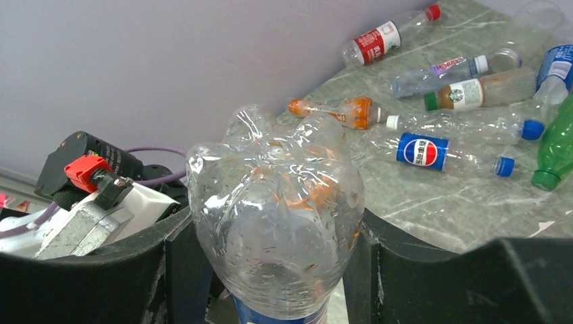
Question: Between pixel (456, 100) and pixel (185, 127), how far is it in mm?
Answer: 556 millimetres

Question: Distance of pixel (465, 149) from camera < 1000 millimetres?
Answer: Yes

Question: distance pixel (469, 211) and pixel (465, 149)
Answer in mm.
Answer: 111 millimetres

Question: How do pixel (507, 183) and pixel (359, 311) compare, which is closer to the camera?
Answer: Pixel (359, 311)

